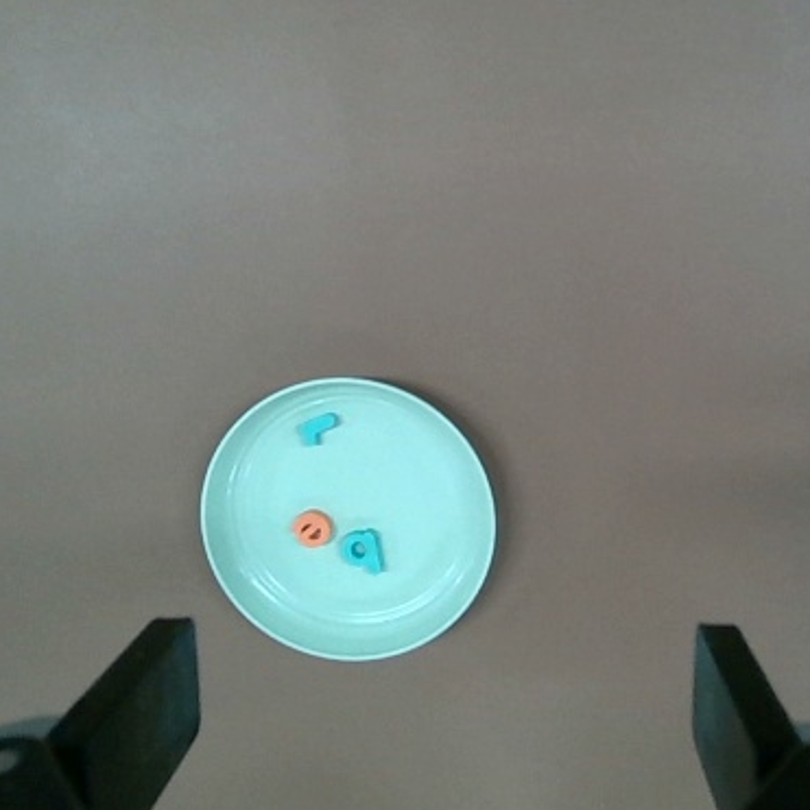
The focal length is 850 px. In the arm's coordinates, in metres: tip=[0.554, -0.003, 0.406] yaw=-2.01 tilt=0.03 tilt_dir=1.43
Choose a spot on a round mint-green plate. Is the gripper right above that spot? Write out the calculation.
Round mint-green plate: at (396, 472)
Where the gripper would land: (507, 347)
Gap right in the picture ≈ -0.076 m
Gap up in the picture ≈ -0.084 m
Picture right, in the arm's axes = (cos(yaw), sin(yaw)) = (cos(-2.01), sin(-2.01)) = (-0.425, -0.905)
Picture up, in the arm's axes = (-sin(yaw), cos(yaw)) = (0.905, -0.425)
Move = gap right · picture right + gap up · picture up = -0.076 · (-0.425, -0.905) + (-0.084) · (0.905, -0.425) = (-0.044, 0.104) m
New position = tip + move = (0.554, -0.003) + (-0.044, 0.104) = (0.510, 0.101) m
Length of the move = √((-0.044)² + 0.104²) = 0.113 m
Lined up (within 0.02 m)? 0.113 ≥ 0.02, so no
